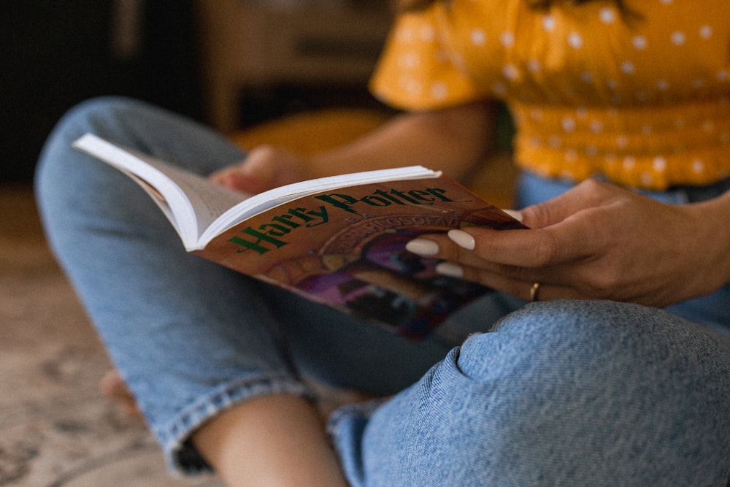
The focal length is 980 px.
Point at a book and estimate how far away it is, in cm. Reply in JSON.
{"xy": [325, 232], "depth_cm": 46.1}
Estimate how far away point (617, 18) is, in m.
0.574
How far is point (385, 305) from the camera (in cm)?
52.1
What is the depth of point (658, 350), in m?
0.424
